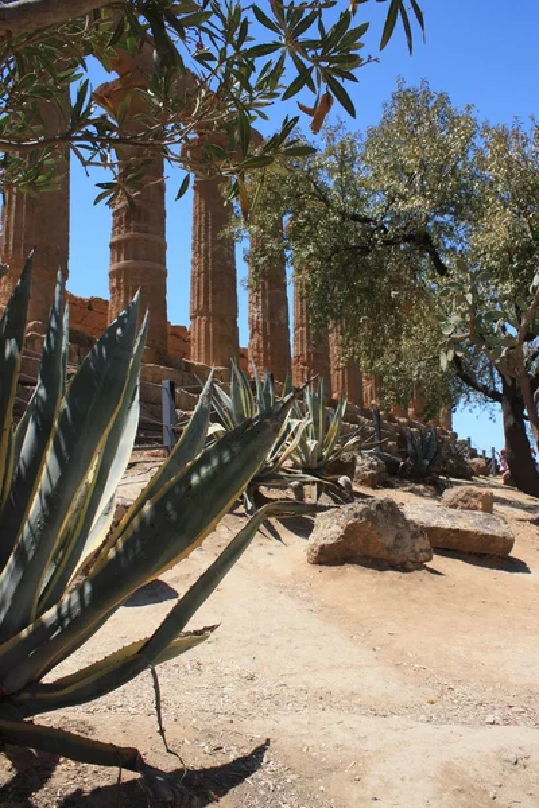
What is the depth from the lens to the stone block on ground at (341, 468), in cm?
782.8
